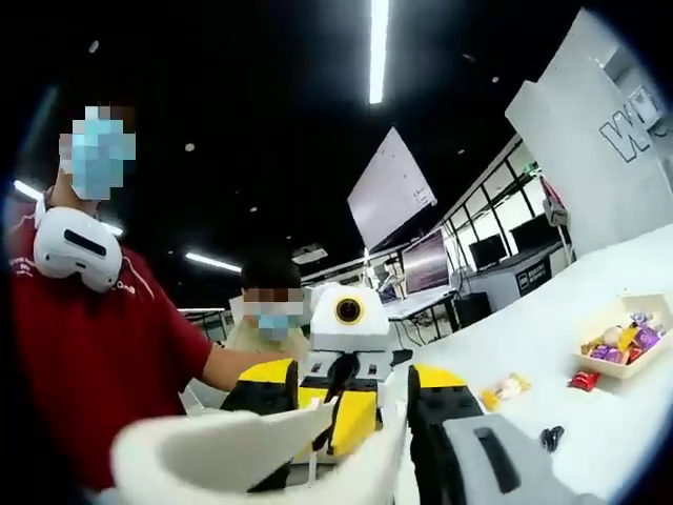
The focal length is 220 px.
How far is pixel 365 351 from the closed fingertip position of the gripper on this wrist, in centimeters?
7.5

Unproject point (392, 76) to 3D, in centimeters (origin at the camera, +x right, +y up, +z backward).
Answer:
(41.0, 177.6, -152.5)

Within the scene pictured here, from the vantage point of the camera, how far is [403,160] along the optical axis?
74.5 cm

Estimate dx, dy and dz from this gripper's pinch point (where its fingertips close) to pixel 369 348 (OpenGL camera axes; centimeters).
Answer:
(0.7, -2.4, -6.7)

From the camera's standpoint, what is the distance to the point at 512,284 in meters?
1.802

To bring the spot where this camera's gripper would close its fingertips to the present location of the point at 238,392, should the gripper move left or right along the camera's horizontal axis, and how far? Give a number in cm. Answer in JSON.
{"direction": "left", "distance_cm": 5.6}

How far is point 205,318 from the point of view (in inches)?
191.53

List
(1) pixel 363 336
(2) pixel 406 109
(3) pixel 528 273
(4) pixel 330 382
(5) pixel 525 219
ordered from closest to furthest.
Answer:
(4) pixel 330 382
(1) pixel 363 336
(3) pixel 528 273
(2) pixel 406 109
(5) pixel 525 219

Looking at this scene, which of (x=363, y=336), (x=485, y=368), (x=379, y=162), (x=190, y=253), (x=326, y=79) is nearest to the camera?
(x=363, y=336)

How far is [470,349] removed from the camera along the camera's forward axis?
456mm

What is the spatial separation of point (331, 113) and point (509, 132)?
280.6 centimetres

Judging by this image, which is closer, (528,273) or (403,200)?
(403,200)

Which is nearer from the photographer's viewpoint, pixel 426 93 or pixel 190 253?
pixel 426 93

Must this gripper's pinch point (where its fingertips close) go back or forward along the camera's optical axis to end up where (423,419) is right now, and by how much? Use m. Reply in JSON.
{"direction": "back", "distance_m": 0.068}

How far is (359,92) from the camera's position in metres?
1.669

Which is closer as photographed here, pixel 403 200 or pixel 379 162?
pixel 403 200

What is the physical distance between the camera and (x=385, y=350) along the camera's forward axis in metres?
0.194

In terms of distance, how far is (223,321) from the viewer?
4.992 m

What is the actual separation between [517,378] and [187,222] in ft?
12.316

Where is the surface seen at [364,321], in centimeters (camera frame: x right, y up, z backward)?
(1.4, -5.3, -19.9)

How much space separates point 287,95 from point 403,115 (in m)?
1.313

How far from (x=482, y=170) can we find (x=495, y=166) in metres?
0.389

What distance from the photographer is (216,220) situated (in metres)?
2.962

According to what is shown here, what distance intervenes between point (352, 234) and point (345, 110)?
3116 mm

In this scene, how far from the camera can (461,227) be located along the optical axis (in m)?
4.932

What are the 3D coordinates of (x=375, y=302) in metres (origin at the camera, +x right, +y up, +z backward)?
(0.025, -0.037, -0.204)

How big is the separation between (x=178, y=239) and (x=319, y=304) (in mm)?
4011
